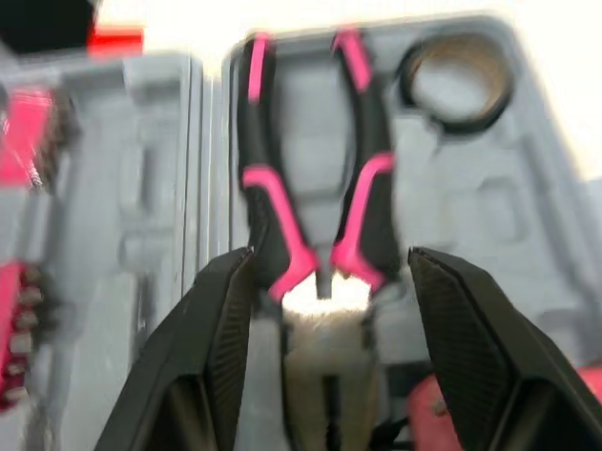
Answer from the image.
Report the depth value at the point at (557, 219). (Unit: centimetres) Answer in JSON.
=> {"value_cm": 11.3}
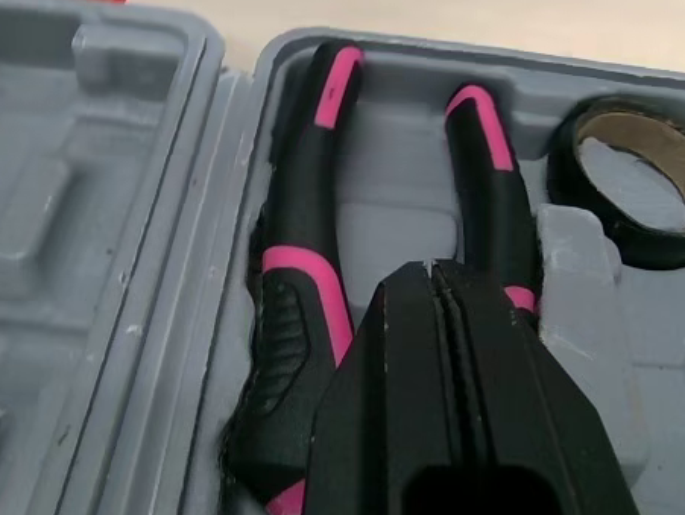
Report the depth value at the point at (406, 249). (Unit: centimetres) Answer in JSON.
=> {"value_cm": 12.6}
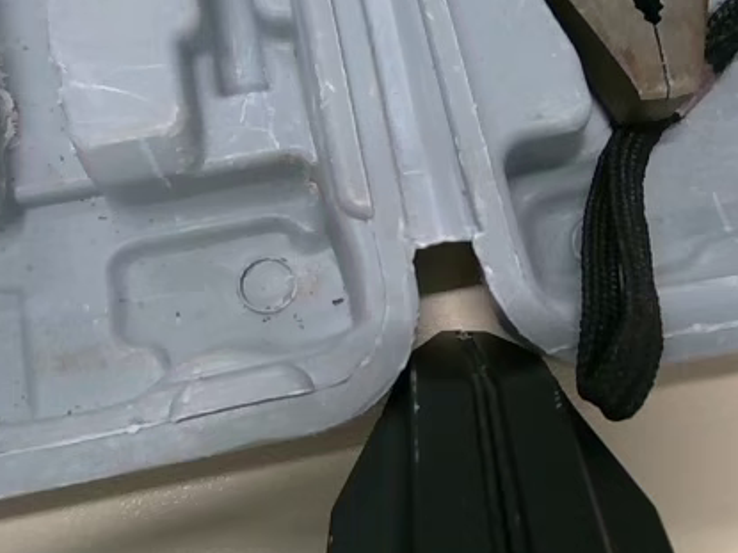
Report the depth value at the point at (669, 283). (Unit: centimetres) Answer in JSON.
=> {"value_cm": 9.4}
